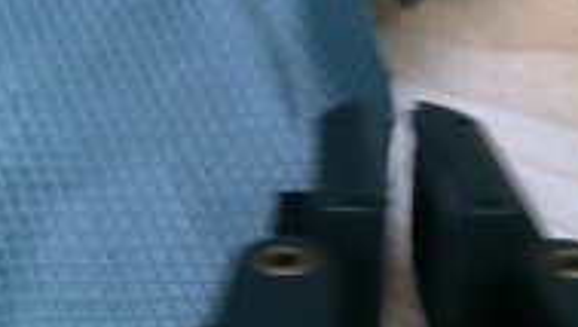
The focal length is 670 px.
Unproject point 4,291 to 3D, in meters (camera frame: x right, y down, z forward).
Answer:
(-0.041, 0.019, 0.101)

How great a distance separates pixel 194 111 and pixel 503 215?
5.8 cm

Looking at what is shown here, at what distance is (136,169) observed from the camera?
109 mm

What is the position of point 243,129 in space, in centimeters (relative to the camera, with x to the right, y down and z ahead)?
(-0.7, -0.6, 11.0)

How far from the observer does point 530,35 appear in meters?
0.13

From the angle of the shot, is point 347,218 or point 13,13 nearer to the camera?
point 347,218

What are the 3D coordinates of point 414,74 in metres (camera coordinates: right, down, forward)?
(0.025, -0.018, 0.129)

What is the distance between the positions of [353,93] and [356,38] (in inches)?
0.42

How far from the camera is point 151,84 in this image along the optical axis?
0.12 m

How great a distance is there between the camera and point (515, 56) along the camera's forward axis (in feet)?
0.43

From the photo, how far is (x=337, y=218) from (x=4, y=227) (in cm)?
5.5

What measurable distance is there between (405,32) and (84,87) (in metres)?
0.06

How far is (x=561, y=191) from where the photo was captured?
12.0cm

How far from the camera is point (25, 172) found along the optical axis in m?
0.11

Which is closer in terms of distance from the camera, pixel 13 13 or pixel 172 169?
pixel 172 169

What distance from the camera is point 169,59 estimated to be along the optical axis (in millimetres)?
120

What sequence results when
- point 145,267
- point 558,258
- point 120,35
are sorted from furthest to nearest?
point 120,35 > point 145,267 > point 558,258

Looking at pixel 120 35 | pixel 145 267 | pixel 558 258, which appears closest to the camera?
pixel 558 258

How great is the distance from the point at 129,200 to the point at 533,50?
84mm

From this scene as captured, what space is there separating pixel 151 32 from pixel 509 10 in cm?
7.3

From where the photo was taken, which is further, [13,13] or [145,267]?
[13,13]

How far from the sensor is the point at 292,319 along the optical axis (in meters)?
0.06

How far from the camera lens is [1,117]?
0.12 meters
